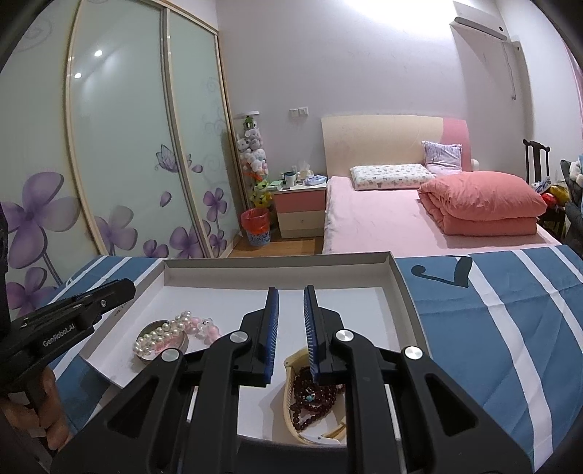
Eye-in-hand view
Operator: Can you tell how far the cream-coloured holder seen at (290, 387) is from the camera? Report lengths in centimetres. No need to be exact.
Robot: 13 centimetres
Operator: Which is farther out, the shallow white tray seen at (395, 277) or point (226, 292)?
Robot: point (226, 292)
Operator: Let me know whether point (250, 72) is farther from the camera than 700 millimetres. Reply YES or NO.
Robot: YES
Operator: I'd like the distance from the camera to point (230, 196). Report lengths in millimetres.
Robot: 2029 millimetres
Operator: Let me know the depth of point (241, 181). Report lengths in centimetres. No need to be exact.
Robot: 218 centimetres
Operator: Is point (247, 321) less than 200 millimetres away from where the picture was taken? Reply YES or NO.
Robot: YES
